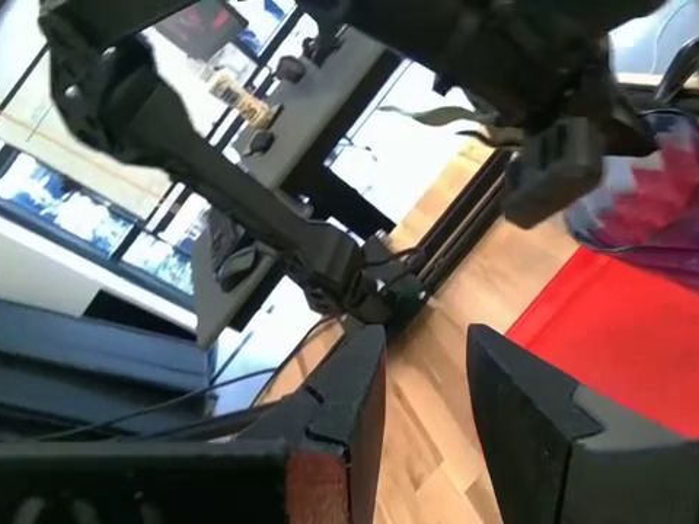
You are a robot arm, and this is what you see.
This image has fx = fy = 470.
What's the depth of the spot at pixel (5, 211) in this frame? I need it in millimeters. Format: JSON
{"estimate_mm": 3069}
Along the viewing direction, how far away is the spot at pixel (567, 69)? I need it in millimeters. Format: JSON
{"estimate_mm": 238}
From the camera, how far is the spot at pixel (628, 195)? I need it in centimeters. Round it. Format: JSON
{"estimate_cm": 26}
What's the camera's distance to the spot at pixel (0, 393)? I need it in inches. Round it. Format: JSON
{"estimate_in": 94}
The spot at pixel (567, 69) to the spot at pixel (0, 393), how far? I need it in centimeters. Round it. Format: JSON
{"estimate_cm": 289}
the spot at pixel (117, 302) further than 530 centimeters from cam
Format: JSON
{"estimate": false}
